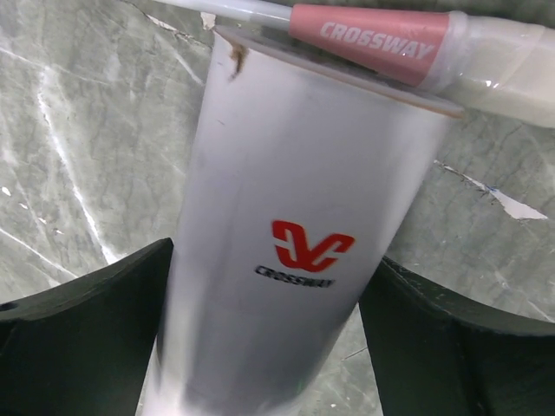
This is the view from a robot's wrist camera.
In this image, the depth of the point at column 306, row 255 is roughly 9cm.
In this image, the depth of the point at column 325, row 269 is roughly 9cm.
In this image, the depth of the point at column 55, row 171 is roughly 15cm.
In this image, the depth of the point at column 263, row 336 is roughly 10cm.
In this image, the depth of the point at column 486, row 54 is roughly 10cm.
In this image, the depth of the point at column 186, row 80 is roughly 13cm.
